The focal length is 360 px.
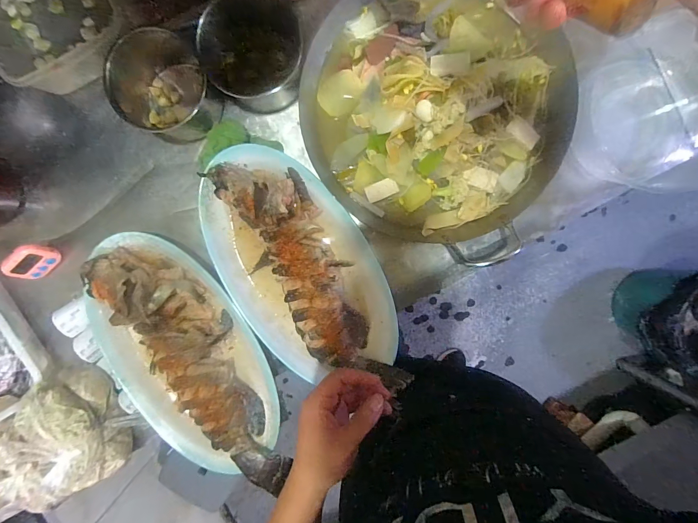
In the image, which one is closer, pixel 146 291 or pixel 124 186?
pixel 146 291

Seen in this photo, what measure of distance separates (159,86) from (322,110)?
0.835ft

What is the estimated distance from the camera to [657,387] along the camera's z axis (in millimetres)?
1250

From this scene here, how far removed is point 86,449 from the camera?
1.828 feet

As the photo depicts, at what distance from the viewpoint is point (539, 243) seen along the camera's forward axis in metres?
1.373

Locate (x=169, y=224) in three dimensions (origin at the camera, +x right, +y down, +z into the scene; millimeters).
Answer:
(-290, -60, 583)

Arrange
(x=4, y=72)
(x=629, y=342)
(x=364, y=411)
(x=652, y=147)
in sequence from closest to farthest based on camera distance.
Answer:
1. (x=364, y=411)
2. (x=4, y=72)
3. (x=652, y=147)
4. (x=629, y=342)

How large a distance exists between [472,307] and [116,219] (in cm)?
118.3

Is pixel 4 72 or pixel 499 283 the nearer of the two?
pixel 4 72

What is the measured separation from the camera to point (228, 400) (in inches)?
22.38

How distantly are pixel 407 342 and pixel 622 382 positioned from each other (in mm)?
813

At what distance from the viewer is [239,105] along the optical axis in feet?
1.897

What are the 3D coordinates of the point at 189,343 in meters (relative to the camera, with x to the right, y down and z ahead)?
(-0.239, 0.123, 0.540)

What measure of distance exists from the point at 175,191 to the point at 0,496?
0.569 metres

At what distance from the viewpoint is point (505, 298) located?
139.1cm

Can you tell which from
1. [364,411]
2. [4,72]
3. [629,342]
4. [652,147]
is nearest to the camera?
[364,411]

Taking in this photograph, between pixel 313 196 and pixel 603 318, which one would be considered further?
pixel 603 318

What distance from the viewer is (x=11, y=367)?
0.563m

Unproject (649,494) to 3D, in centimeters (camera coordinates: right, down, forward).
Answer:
(87.2, 67.8, 104.8)

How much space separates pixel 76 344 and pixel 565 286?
152.4 cm

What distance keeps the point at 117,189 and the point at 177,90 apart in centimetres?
18.7

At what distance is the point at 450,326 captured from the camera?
1376mm

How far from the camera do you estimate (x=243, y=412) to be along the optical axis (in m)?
0.579
